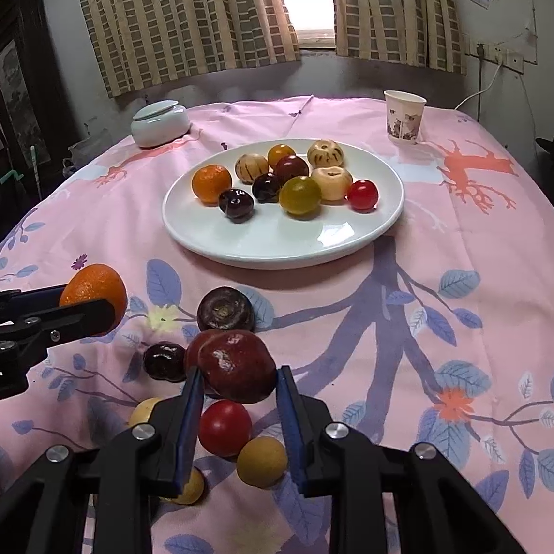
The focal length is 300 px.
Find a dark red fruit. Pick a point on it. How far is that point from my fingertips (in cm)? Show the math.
Where the fingertips would meet: pixel (244, 382), depth ≈ 12.9 cm
Dark red fruit: pixel (237, 367), depth ≈ 11.1 cm
Forward = object depth - fingertip depth = 11.1 - 12.9 = -1.8 cm
Right of the fingertips ≈ -0.3 cm
Down from the fingertips ≈ -1.1 cm
Straight-line distance = √(forward² + right² + down²) = √((-1.8)² + (-0.3)² + (-1.1)²) = 2.1 cm
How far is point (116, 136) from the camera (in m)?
1.38
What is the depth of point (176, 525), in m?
0.13
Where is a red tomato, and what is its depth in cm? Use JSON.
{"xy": [225, 427], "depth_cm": 14.9}
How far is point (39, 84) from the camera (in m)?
1.02
